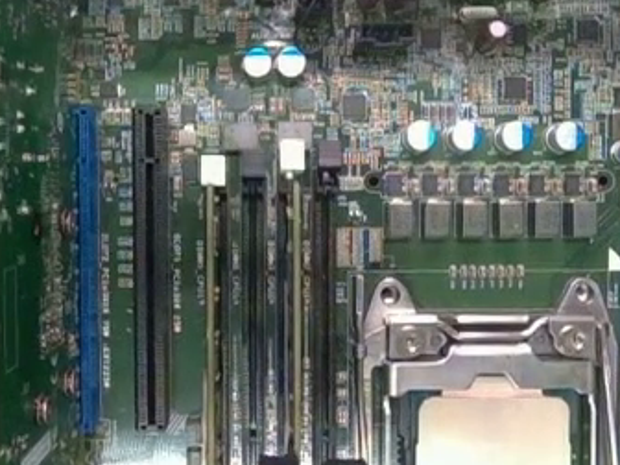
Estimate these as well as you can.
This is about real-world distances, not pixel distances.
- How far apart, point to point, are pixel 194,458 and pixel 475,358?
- That's roughly 8.5 cm.
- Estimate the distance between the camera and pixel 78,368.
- Maybe 19.7 cm.
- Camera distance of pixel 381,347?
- It's roughly 21.2 cm from the lens.
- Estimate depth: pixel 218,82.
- Pixel 218,82 sits about 20.7 cm away.
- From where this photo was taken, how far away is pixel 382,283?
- I'd estimate 21.1 cm.
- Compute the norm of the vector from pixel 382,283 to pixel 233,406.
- Roughly 5.6 cm in a straight line.
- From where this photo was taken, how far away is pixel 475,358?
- Approximately 21.0 cm.
